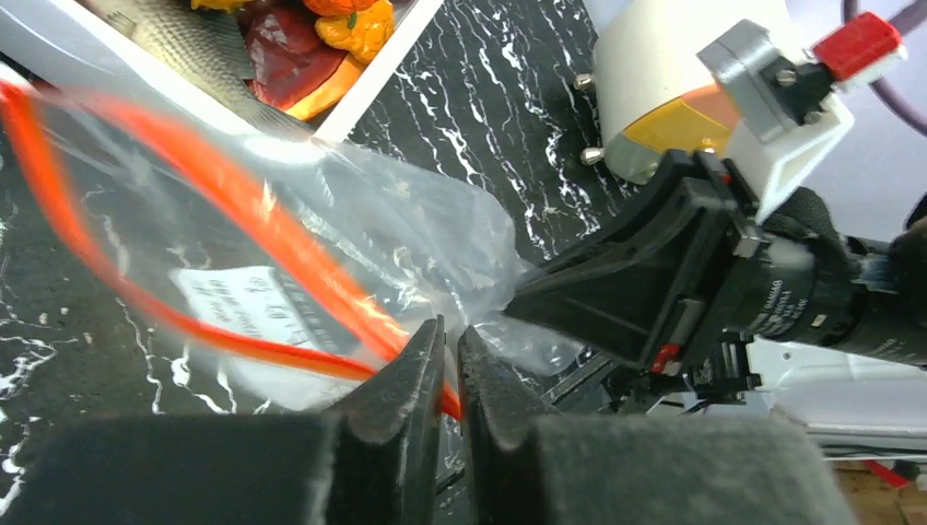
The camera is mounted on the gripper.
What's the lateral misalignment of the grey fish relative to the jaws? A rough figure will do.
180 mm left to line up with the grey fish.
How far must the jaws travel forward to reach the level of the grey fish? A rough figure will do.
239 mm or so.
